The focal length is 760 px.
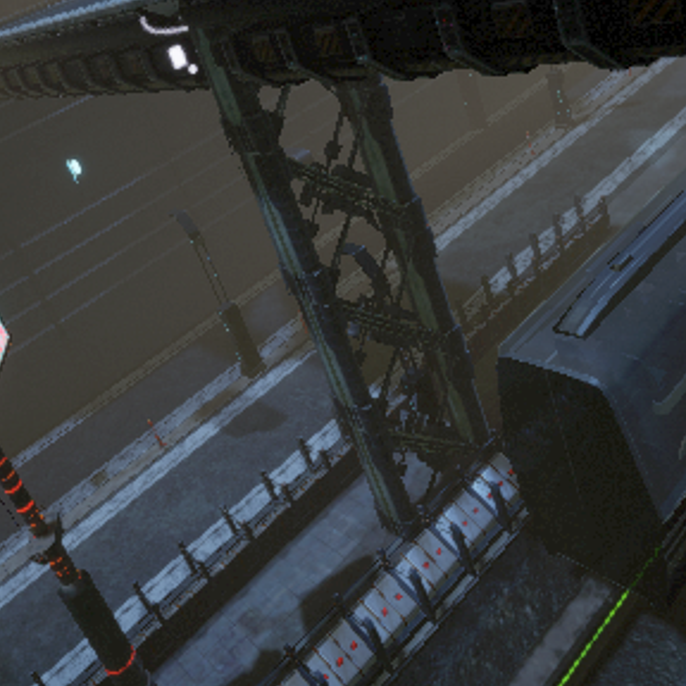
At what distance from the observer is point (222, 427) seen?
22.2 metres

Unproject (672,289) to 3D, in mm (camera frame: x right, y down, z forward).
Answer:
(6404, -1222, 15919)

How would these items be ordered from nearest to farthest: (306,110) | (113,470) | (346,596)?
(346,596) → (113,470) → (306,110)

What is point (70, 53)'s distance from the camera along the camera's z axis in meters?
15.6

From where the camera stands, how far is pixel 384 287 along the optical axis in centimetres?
1609

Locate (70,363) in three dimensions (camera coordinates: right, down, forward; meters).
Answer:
(-9.07, 0.56, 24.81)

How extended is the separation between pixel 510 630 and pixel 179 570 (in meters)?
7.25

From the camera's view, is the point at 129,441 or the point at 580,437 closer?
the point at 580,437

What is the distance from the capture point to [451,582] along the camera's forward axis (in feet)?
52.0

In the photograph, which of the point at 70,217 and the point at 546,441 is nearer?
the point at 546,441

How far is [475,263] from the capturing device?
25319 millimetres

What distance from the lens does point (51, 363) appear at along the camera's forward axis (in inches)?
959

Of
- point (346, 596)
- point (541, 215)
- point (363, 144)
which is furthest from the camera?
point (541, 215)

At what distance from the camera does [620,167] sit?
27.6 metres

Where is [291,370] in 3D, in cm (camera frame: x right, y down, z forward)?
(-165, 66, 2349)

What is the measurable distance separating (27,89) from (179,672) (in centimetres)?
1313

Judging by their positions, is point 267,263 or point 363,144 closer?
point 363,144

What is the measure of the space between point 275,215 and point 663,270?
8044mm

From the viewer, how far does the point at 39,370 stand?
24157 mm

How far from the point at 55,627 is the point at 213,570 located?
4132 mm

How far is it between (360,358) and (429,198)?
1611 centimetres

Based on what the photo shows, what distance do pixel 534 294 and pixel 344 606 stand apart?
1107cm

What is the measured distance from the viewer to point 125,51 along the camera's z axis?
12939 millimetres
